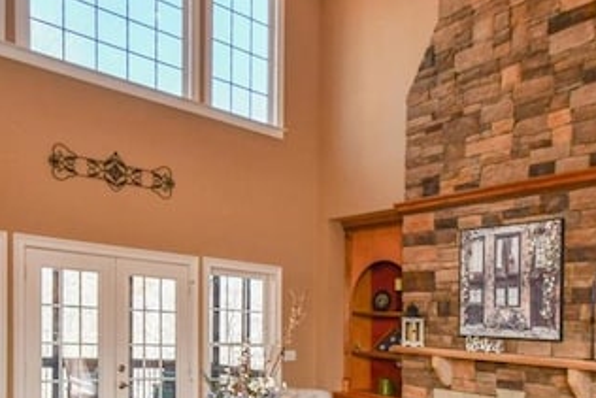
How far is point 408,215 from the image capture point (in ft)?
19.6

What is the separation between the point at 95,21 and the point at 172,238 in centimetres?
216

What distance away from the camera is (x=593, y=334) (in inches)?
170

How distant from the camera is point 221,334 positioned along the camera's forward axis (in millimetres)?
6532

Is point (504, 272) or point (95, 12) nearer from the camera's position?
point (504, 272)

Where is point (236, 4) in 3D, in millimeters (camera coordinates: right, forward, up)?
(-666, 7047, 2139)

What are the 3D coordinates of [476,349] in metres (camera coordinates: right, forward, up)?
(1.49, 5.12, -1.26)

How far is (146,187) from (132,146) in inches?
16.1

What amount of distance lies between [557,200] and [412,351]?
1.93 m

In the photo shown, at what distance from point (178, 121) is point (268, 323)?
7.82 feet

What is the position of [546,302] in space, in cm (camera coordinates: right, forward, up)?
(188, 462, -79)

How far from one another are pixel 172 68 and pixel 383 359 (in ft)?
12.5

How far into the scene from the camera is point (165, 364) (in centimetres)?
607

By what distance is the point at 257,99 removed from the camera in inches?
283

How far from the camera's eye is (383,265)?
23.1ft

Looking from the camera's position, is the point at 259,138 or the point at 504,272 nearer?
the point at 504,272

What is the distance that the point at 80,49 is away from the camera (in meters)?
5.91

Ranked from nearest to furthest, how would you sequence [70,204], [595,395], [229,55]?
1. [595,395]
2. [70,204]
3. [229,55]

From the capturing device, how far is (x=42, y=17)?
5689 millimetres

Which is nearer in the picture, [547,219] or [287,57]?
[547,219]

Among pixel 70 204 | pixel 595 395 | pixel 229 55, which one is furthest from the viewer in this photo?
pixel 229 55

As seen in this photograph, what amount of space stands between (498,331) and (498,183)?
1203 millimetres

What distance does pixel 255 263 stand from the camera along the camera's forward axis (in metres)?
6.80
